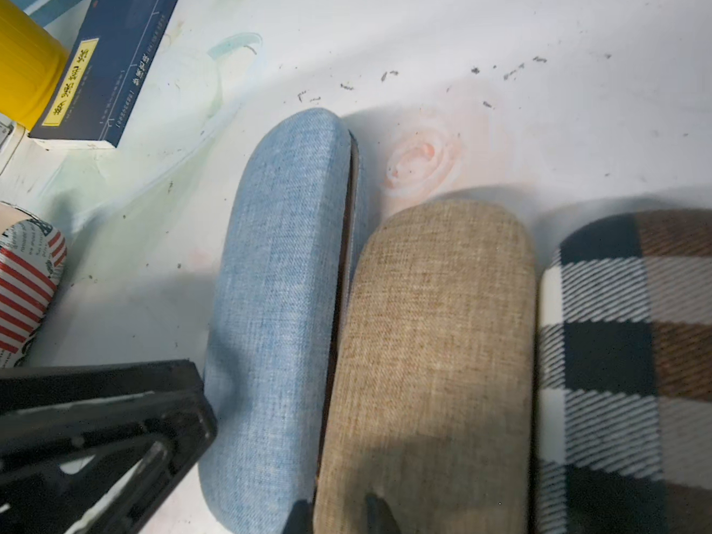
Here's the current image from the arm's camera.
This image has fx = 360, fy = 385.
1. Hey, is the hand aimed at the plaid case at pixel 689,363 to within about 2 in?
No
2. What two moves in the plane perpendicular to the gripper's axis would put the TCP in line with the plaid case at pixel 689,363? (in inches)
You'd move 3.3 in right and 1.5 in up.
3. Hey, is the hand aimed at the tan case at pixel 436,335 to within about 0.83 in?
No
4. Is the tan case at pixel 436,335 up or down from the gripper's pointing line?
Go up.
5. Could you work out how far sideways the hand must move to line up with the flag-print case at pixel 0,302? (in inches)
Around 8.4 in left.
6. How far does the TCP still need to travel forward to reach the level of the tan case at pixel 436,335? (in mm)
Roughly 30 mm.
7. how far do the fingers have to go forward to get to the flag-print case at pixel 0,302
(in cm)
Approximately 14.1 cm.
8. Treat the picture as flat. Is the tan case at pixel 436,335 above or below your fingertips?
In the picture, the tan case at pixel 436,335 is above the fingertips.
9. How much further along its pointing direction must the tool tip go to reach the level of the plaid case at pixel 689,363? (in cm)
Roughly 0.8 cm ahead of the tips.
